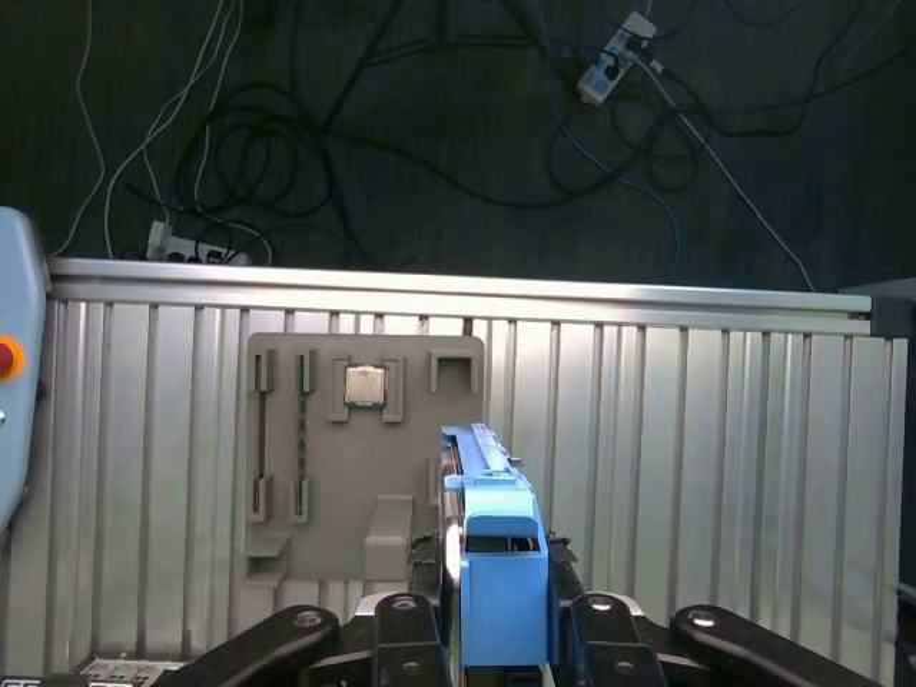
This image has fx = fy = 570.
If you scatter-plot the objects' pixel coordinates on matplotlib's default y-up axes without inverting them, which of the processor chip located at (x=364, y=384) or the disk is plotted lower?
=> The processor chip.
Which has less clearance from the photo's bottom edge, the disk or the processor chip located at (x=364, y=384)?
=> The disk.
